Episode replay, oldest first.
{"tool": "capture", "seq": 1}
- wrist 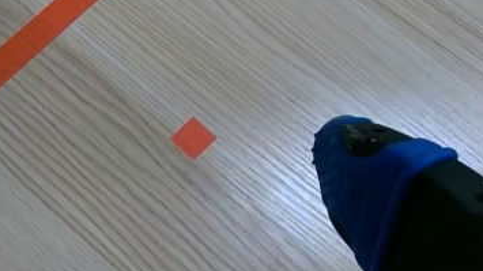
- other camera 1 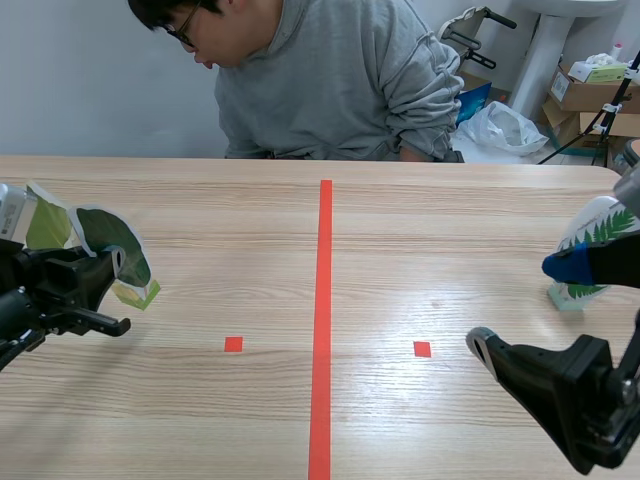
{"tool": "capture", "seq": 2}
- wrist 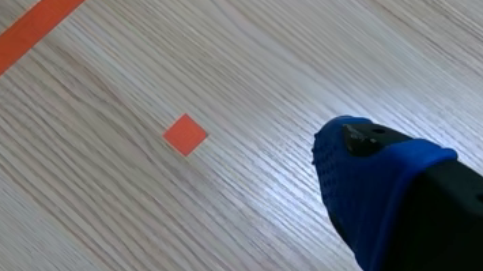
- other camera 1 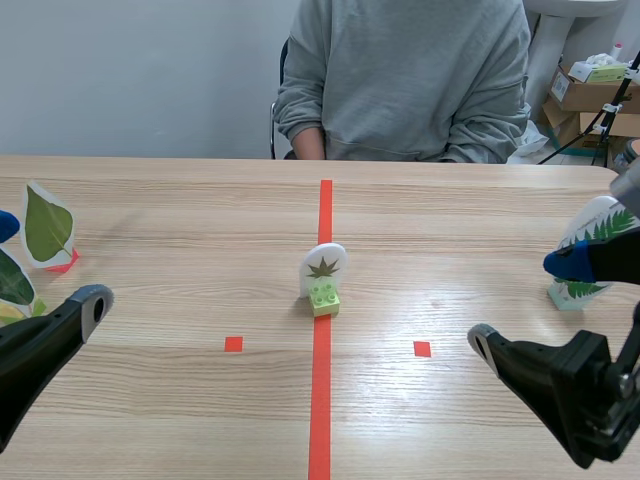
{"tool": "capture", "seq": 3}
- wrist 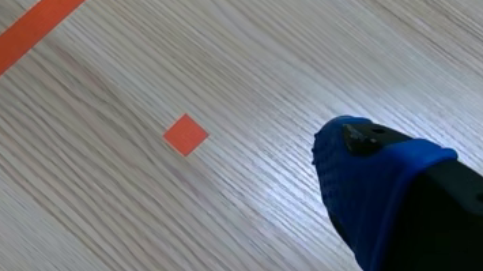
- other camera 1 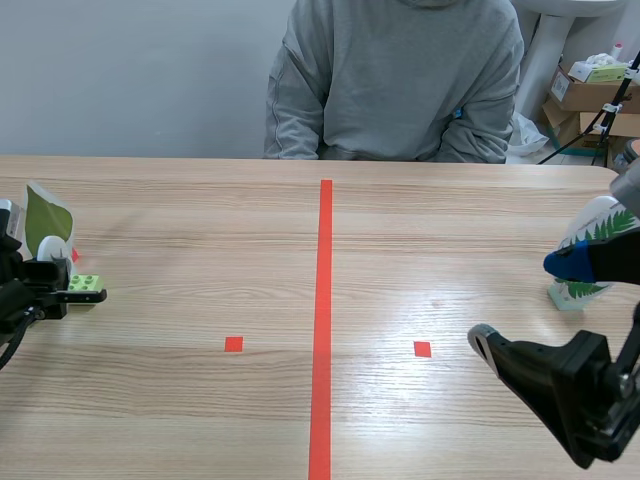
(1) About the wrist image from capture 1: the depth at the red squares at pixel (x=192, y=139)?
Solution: 31.5 centimeters
